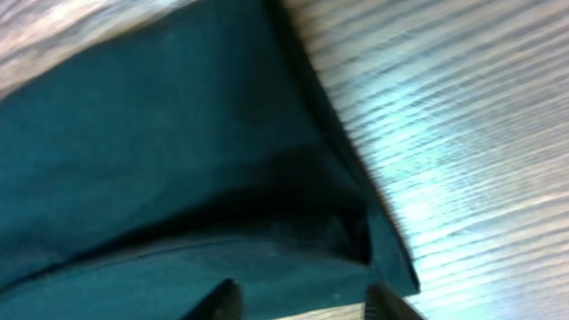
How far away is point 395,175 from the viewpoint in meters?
0.15

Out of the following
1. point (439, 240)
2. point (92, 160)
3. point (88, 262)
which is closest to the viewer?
point (92, 160)

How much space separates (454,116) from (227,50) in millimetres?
88

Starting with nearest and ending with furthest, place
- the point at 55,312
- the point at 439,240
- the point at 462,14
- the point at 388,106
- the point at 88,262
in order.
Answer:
the point at 462,14 < the point at 388,106 < the point at 439,240 < the point at 88,262 < the point at 55,312

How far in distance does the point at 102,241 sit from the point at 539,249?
0.754 feet

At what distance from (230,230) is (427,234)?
99mm

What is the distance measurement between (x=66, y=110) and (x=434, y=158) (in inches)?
5.89

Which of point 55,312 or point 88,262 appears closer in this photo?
point 88,262

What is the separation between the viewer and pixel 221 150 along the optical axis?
0.493 feet

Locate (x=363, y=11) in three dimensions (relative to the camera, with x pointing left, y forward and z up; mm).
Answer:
(-25, 114, 47)

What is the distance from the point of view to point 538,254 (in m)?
0.18

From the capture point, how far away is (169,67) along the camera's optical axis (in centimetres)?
12.9

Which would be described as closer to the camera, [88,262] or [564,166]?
[564,166]

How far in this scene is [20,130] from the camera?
0.15m

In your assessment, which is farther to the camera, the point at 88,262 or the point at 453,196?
the point at 88,262

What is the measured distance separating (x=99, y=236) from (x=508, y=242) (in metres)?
0.21

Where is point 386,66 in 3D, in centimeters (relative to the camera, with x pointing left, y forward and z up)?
(-3.6, 12.4, 3.3)

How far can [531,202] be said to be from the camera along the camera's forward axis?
0.518 feet

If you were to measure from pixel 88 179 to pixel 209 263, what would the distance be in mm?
72

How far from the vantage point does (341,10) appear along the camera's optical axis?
11.4cm

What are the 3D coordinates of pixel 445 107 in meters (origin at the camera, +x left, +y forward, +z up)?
(-0.061, 0.132, 0.020)

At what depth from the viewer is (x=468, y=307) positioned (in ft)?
0.70

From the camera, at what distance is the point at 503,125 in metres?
0.14
